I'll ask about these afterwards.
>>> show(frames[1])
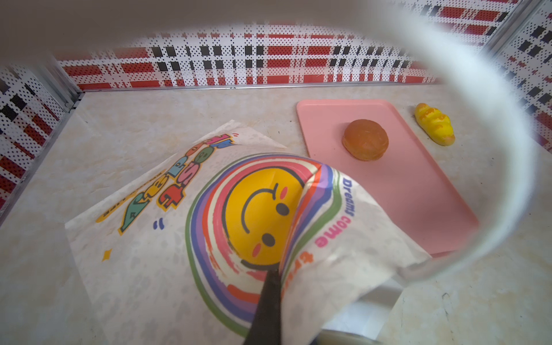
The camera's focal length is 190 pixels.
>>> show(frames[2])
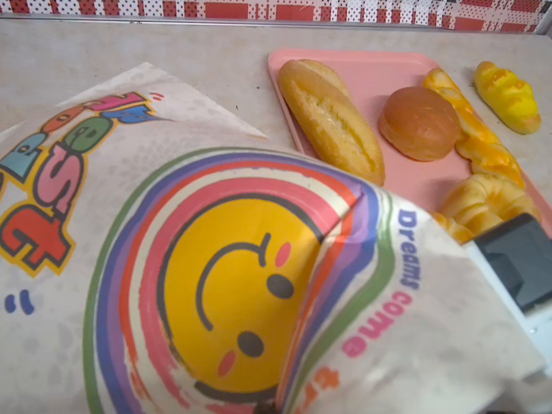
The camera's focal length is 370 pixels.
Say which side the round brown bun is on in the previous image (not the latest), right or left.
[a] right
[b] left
a
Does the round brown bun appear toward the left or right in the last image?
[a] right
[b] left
a
